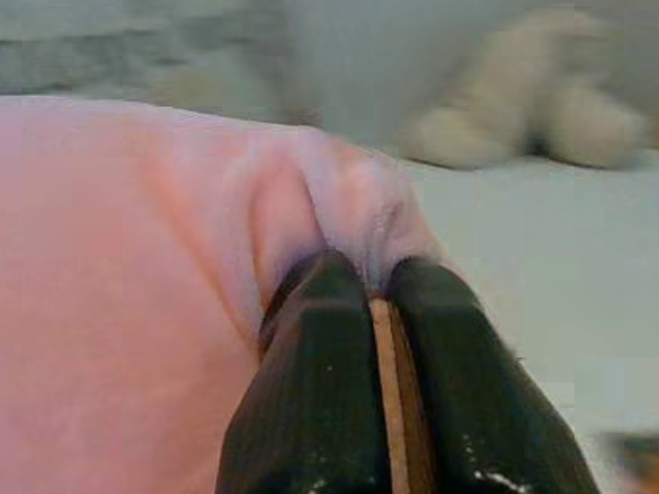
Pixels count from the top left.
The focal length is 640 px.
**From the camera, how far is the spot at (240, 217)? A rough figure will do.**
11 cm

**What is the distance between the camera and the spot at (105, 35)? A rough figure will do.**
75 cm

**Could you estimate how far the spot at (35, 273) is from the camera? A rough figure will do.**
10 cm

